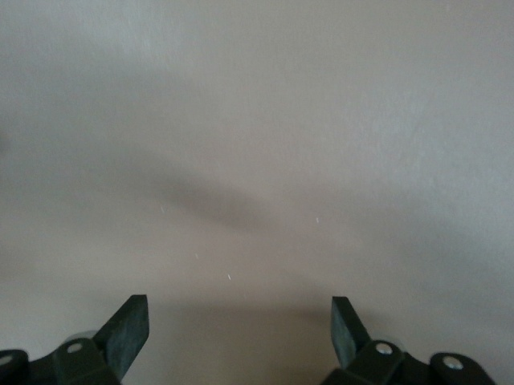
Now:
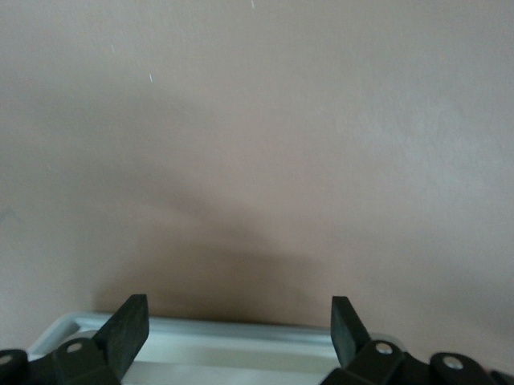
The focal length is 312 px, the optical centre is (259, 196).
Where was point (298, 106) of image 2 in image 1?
[356, 294]
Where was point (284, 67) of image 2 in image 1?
[344, 266]
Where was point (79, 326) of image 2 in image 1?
out of view
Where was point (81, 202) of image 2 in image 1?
[169, 370]
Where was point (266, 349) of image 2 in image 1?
out of view
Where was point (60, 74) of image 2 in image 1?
[152, 278]
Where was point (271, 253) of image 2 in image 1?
out of view
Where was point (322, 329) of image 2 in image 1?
out of view
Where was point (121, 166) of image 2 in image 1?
[204, 343]
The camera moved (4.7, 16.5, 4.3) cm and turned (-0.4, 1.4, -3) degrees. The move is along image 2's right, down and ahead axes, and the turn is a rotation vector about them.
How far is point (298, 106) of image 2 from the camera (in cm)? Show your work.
Match in image 1: (356, 294)
Lens distortion: small
With the camera's turn undone = (356, 294) rotated by (0.4, -1.4, 3) degrees = (342, 296)
Disparity in y = 296 - 106 = 190 px
Pixels from centre = 296 - 196 = 100 px
Depth = (focal length * move down - pixels from centre * move ahead) / disparity = (312 * 16.5 - 100 * 4.3) / 190 = (5148 - 430) / 190 = 4718 / 190 = 24.8 cm
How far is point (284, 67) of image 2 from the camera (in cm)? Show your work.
Match in image 1: (344, 266)
Lens distortion: small
With the camera's turn undone = (344, 266) rotated by (0.4, -1.4, 3) degrees = (332, 267)
Disparity in y = 267 - 67 = 200 px
Pixels from centre = 267 - 196 = 71 px
Depth = (focal length * move down - pixels from centre * move ahead) / disparity = (312 * 16.5 - 71 * 4.3) / 200 = (5148 - 305.3) / 200 = 4842.7 / 200 = 24.2 cm
